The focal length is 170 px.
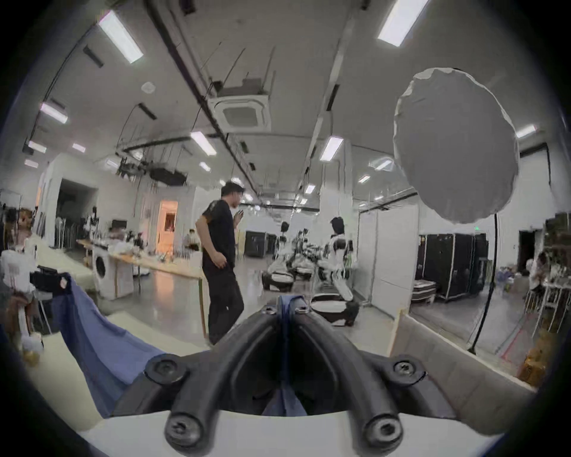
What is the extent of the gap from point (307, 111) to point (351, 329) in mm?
5709

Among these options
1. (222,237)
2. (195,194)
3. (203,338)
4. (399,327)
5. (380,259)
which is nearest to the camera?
(399,327)

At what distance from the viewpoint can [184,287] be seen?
3127 mm

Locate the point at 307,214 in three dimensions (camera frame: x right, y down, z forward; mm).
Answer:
(1100, -709, 8464)

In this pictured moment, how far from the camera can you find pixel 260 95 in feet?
6.85

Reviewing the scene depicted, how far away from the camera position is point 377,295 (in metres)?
2.60

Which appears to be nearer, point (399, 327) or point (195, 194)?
point (399, 327)

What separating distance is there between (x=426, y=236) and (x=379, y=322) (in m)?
2.57

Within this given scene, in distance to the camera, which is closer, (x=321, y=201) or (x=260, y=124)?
(x=260, y=124)

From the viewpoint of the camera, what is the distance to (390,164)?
21.370 feet

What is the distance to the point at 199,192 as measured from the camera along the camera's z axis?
22.253 ft

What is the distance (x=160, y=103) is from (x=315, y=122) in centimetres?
542.6

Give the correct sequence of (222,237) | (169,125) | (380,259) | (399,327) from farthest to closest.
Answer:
(169,125)
(380,259)
(222,237)
(399,327)

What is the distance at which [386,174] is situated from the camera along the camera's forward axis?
7.19 m

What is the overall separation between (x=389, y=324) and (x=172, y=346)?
104.17 inches

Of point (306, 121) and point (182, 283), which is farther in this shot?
point (306, 121)

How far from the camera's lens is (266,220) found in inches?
338.98

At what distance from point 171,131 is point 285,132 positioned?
4.58 meters

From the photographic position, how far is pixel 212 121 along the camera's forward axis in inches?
121.04

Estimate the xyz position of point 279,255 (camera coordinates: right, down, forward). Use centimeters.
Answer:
(-14.4, 59.1, 369.5)

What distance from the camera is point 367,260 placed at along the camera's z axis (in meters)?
3.16

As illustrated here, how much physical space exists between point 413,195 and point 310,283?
6.84m

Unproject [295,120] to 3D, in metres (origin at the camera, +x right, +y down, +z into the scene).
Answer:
(0.349, -3.727, 5.040)
